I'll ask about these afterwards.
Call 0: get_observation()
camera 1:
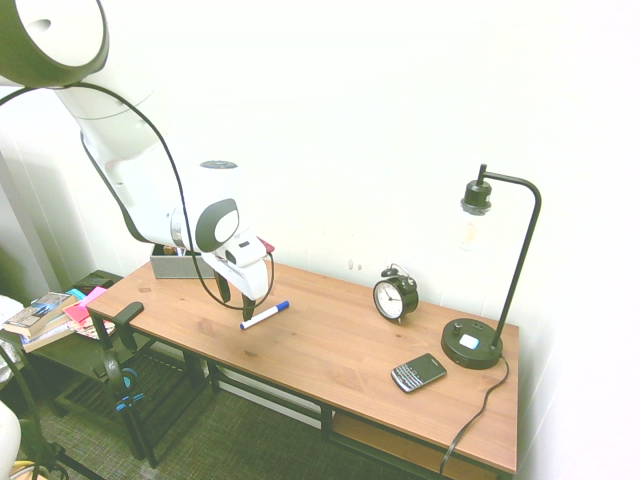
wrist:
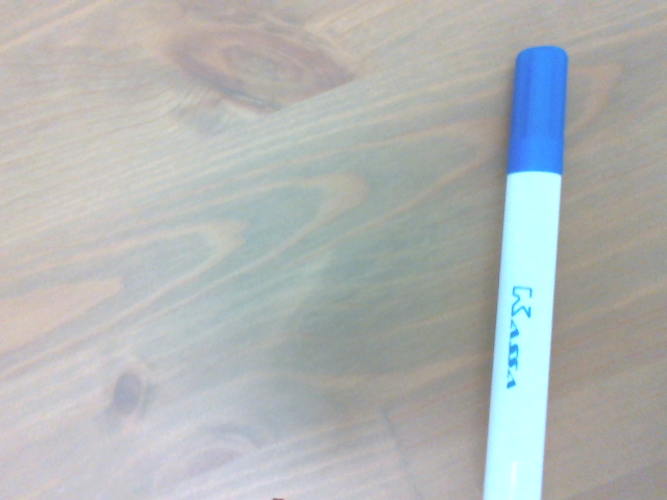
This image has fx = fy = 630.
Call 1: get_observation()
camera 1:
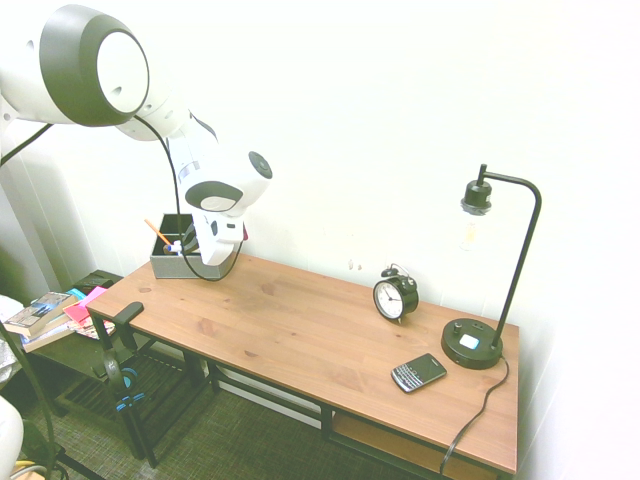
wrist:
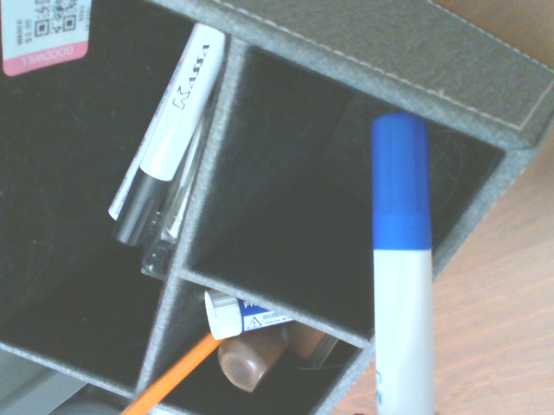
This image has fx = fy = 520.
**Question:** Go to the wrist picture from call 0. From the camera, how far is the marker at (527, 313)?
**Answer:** 6.8 inches

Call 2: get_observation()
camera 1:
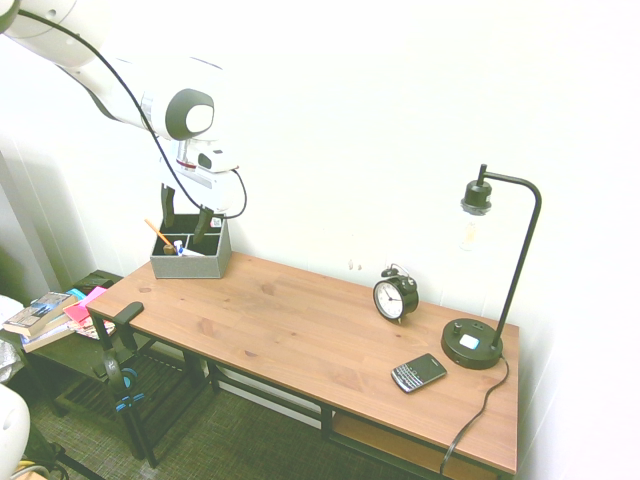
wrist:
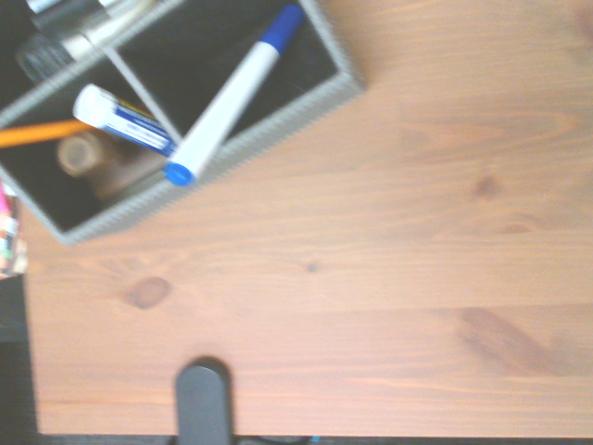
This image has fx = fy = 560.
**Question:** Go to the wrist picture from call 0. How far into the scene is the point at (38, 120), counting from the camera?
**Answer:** 7.6 inches

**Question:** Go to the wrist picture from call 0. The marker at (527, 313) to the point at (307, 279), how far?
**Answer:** 2.5 inches

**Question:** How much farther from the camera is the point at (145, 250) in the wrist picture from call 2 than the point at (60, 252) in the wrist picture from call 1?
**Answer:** 5.7 inches

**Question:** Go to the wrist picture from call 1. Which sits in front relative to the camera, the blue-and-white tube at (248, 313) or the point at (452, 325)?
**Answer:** the blue-and-white tube at (248, 313)

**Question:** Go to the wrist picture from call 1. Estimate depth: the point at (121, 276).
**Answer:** 10.6 inches

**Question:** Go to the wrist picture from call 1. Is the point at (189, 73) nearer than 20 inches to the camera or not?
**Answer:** yes

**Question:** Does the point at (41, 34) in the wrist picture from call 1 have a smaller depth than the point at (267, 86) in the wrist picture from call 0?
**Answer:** yes

